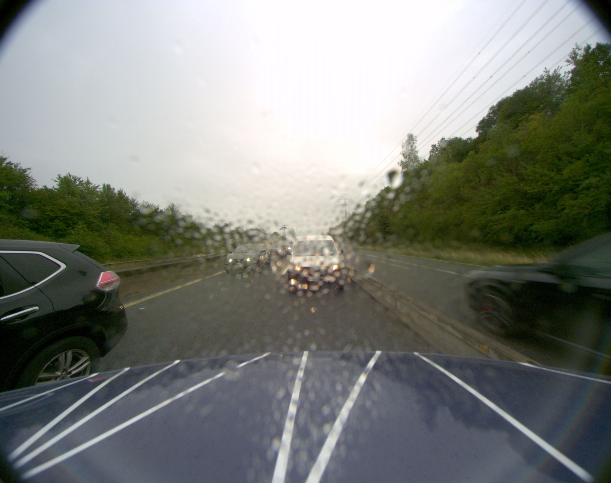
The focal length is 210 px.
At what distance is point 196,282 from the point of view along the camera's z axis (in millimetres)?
9726

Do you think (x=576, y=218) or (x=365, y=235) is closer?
(x=576, y=218)

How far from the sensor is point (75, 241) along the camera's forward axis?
86.0 feet

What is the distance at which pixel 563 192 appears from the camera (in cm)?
1097

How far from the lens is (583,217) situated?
952 centimetres

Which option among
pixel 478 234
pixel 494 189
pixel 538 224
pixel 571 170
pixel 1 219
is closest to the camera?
pixel 571 170

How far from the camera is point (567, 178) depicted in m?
10.4

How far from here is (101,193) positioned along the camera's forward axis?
38553 millimetres

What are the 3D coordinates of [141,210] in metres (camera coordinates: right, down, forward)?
(-38.16, -7.81, 49.65)

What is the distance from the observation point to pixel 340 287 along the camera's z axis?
20.7ft

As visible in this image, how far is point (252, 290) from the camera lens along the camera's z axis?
7.70m

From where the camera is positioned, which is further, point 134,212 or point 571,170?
point 134,212

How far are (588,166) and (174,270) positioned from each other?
19.6m

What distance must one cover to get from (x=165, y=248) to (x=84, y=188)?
1520cm

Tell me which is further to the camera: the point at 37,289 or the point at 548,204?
the point at 548,204

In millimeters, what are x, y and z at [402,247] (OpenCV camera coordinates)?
(12343, 456, 27575)

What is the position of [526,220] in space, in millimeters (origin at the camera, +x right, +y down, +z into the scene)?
(13316, -1394, 13009)

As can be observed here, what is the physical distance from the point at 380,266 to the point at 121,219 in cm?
4765

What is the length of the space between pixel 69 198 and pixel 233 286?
38.6m

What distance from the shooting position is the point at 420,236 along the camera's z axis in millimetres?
25351

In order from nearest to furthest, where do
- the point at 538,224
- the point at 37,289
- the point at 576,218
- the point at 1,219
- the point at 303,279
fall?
the point at 37,289 < the point at 303,279 < the point at 576,218 < the point at 538,224 < the point at 1,219

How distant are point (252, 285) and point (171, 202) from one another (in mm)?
55685

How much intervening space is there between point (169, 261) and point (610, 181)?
45.3 metres
